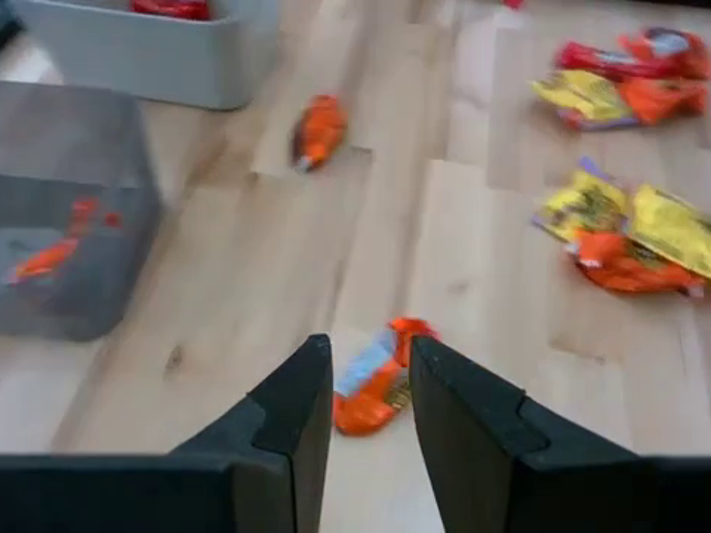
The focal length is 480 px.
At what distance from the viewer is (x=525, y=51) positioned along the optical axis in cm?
45.8

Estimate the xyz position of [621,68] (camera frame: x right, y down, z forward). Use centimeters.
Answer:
(22.7, -16.9, 42.3)

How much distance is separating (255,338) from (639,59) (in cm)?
40.3

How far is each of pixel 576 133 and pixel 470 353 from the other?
0.731 feet

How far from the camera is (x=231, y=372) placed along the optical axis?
0.896 feet

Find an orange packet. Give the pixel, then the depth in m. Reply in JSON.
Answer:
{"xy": [369, 393], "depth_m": 0.258}

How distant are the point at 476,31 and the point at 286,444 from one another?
0.500m

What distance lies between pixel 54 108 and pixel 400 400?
10.85 inches

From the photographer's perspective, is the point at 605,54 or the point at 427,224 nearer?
the point at 427,224

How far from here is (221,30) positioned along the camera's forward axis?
32.9 cm

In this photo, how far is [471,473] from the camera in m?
0.073

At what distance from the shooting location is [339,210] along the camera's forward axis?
1.121 ft

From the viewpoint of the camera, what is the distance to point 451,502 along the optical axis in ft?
0.267

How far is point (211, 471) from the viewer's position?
3.4 centimetres

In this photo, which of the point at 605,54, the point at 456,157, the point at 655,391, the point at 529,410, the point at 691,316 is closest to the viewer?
the point at 529,410

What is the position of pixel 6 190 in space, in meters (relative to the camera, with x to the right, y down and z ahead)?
(-0.255, -0.056, 0.334)

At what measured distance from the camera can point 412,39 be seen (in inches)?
18.18

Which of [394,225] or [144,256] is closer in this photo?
[144,256]
